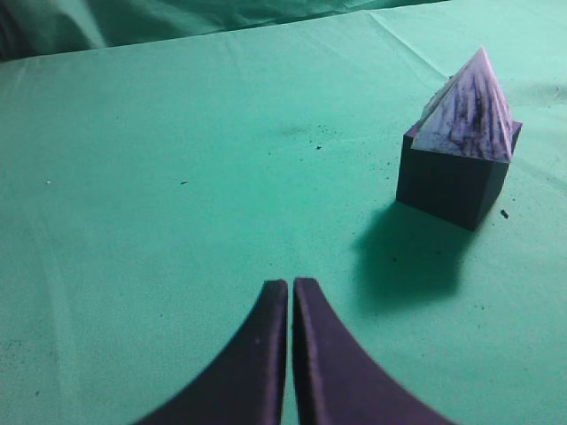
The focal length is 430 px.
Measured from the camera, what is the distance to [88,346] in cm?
27.1

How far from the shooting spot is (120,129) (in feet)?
1.550

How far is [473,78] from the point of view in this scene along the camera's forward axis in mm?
286

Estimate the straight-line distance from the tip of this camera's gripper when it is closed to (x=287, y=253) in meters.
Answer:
0.197

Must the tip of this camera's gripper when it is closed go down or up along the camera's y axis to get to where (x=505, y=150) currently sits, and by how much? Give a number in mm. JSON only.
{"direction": "up", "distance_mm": 62}

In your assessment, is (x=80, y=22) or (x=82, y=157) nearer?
(x=82, y=157)

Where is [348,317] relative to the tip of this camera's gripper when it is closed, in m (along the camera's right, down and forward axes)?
(0.038, 0.042, 0.150)

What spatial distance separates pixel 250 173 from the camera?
1.298 feet

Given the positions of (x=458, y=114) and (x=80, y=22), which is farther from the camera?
(x=80, y=22)

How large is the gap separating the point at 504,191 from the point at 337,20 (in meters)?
0.430

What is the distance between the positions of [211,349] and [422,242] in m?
0.164

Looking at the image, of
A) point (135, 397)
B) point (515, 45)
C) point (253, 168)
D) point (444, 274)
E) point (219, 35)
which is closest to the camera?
point (135, 397)

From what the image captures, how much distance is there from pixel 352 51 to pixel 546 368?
0.451 meters

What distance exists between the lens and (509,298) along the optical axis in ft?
0.899

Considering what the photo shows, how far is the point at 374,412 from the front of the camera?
6.3 cm

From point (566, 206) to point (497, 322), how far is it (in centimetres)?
13.0

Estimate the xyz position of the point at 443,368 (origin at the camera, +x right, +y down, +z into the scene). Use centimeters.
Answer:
(8.8, 9.4, 24.3)

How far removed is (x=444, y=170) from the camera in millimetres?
307

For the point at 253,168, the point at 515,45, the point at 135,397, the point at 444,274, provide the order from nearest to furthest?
the point at 135,397 < the point at 444,274 < the point at 253,168 < the point at 515,45

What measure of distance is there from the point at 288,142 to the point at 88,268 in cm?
21.2

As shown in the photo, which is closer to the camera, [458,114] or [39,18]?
[458,114]

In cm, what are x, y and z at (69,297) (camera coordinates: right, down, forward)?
(-14.8, 6.8, 30.3)

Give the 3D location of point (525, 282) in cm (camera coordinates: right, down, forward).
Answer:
(15.5, 5.4, 28.2)

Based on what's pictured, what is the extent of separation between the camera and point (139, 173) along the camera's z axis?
1.338 feet

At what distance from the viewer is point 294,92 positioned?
50.9 centimetres

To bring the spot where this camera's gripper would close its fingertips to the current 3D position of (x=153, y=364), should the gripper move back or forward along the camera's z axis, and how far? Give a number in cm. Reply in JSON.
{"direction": "forward", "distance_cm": 13.8}

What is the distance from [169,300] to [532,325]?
0.225 meters
